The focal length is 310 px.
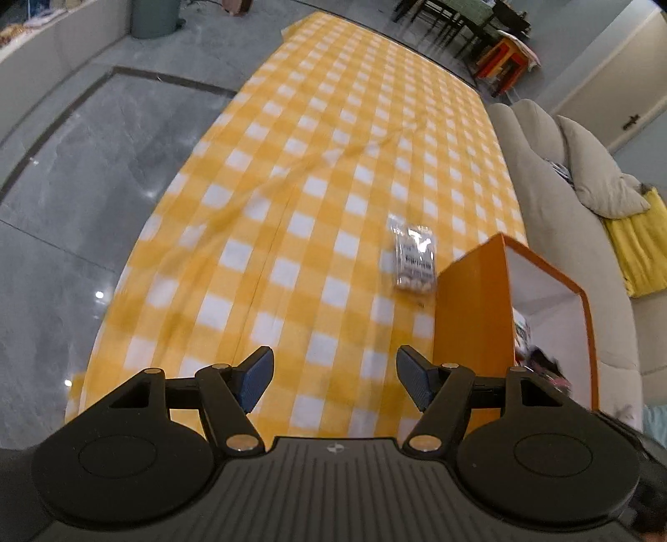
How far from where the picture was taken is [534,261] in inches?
12.71

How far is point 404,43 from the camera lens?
6.735 ft

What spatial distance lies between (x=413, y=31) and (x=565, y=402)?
3542 millimetres

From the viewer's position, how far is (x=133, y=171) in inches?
27.82

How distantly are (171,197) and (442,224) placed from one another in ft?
1.204

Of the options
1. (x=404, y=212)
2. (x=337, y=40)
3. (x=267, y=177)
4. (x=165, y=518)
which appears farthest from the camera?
(x=337, y=40)

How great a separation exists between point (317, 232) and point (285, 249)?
4.5 centimetres

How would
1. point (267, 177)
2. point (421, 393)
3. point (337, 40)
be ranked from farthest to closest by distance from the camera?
point (337, 40) > point (267, 177) > point (421, 393)

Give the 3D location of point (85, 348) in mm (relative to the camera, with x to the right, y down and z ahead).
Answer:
(-549, 155, 507)

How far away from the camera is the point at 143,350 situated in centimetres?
22.5

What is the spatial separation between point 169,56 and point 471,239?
1.391m

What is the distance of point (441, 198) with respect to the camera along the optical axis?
0.468m

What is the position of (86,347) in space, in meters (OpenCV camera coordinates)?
(-0.546, 0.154, 0.509)

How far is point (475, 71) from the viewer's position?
2264 mm

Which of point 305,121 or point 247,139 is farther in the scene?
point 305,121

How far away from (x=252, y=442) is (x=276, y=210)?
30.1 cm

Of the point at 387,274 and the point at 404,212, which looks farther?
the point at 404,212

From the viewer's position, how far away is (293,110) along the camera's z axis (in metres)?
0.421

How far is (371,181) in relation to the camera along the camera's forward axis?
0.415 metres

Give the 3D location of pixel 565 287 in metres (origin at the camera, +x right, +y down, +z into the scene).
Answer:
(0.327, 0.014, 0.353)

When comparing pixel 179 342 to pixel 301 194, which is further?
pixel 301 194

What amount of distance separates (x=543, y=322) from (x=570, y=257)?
0.399 meters

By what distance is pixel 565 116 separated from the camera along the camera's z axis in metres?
1.852
